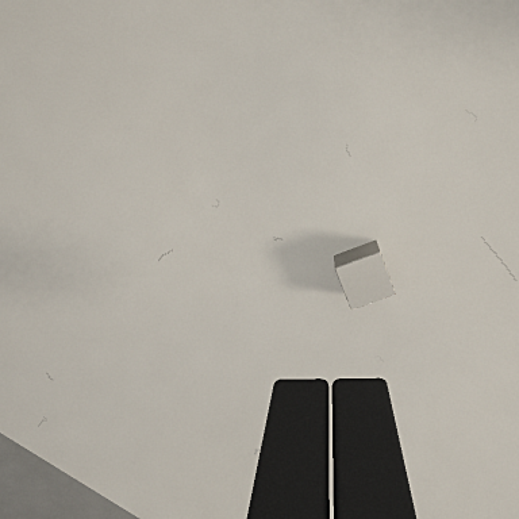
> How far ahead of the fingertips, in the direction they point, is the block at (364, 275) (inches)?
2.0 inches or so.
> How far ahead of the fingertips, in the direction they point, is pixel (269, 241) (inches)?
2.7 inches or so.
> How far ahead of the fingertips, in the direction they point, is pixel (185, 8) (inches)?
2.7 inches or so.
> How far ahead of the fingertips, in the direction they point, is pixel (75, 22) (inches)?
2.7 inches or so.
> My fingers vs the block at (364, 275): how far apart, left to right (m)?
Just about 0.012 meters right.
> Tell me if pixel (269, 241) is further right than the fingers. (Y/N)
N
